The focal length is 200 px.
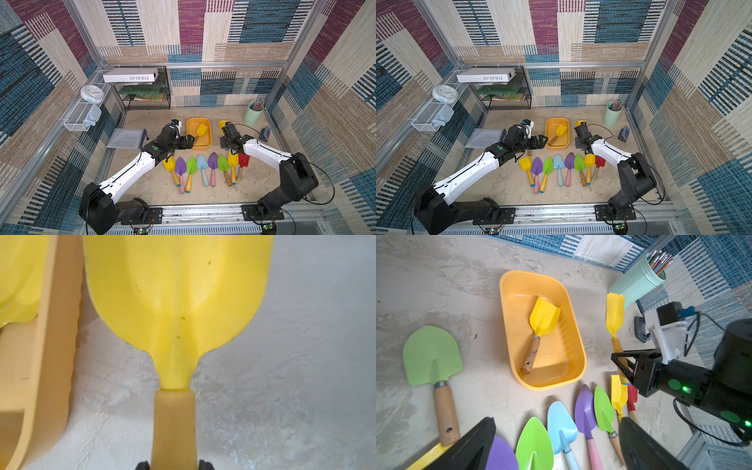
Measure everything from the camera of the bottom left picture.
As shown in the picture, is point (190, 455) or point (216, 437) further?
point (216, 437)

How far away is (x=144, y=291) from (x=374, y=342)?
226 millimetres

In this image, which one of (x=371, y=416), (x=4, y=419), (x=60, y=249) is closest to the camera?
(x=60, y=249)

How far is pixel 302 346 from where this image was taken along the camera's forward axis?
20.0 centimetres

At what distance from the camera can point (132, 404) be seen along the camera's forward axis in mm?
176

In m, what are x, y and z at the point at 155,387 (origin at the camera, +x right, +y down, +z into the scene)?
(-0.031, 0.030, 0.181)

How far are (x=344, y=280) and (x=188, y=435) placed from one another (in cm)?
22.7

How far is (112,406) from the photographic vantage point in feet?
0.573

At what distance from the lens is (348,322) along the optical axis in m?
0.208

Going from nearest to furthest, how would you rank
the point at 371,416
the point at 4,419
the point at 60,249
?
1. the point at 60,249
2. the point at 4,419
3. the point at 371,416

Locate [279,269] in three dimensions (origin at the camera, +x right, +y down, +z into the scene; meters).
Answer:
(0.092, -0.078, 0.215)

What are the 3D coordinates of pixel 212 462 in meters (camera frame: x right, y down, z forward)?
(0.021, 0.088, 0.174)

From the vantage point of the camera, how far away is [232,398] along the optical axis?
0.186 metres

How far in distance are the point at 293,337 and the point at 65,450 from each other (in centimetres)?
22.9

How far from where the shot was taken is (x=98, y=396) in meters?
0.175

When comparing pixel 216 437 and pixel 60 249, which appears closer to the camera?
pixel 60 249

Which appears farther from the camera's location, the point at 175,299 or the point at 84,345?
the point at 84,345

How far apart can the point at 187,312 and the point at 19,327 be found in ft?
0.578

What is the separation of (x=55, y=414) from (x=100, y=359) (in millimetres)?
56

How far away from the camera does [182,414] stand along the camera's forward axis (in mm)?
83

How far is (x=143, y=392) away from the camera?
179 millimetres

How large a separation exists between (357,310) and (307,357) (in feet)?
0.224

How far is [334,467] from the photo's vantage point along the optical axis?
0.180 m
